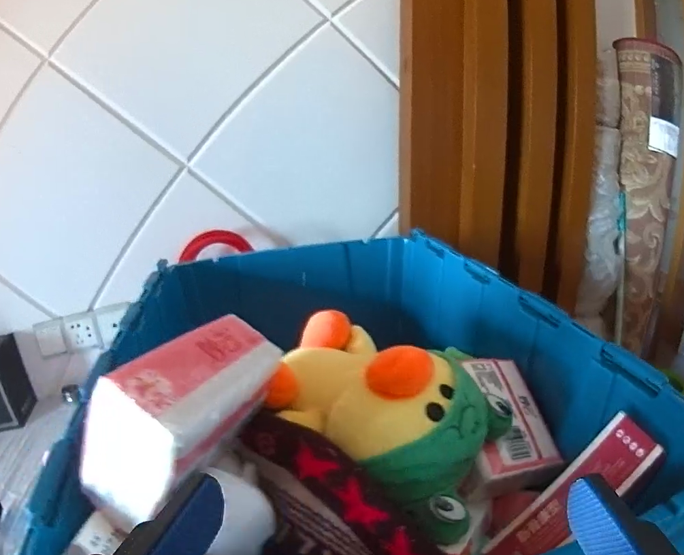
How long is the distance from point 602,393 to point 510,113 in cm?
73.9

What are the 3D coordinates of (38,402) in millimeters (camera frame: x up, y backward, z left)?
(-246, -764, 723)

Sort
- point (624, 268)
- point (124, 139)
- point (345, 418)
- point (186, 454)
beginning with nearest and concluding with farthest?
point (186, 454)
point (345, 418)
point (124, 139)
point (624, 268)

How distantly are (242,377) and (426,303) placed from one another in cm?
41.3

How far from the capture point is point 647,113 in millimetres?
841

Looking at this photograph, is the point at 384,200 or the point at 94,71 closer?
the point at 94,71

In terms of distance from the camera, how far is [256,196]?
2.762 feet

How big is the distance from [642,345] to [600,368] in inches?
42.80

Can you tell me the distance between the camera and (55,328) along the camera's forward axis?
761 millimetres

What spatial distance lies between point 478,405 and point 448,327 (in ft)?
0.896

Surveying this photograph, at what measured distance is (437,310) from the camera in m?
0.551

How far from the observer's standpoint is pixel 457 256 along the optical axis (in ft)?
1.660

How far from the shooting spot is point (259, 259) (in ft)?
2.024

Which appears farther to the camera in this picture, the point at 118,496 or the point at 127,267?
the point at 127,267

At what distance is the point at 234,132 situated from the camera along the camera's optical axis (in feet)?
2.595

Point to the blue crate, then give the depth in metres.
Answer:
(336, 283), 0.648 metres

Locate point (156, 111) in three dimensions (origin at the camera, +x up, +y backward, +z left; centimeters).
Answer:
(33.9, -73.0, 36.9)

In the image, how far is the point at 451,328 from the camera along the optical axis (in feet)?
1.681
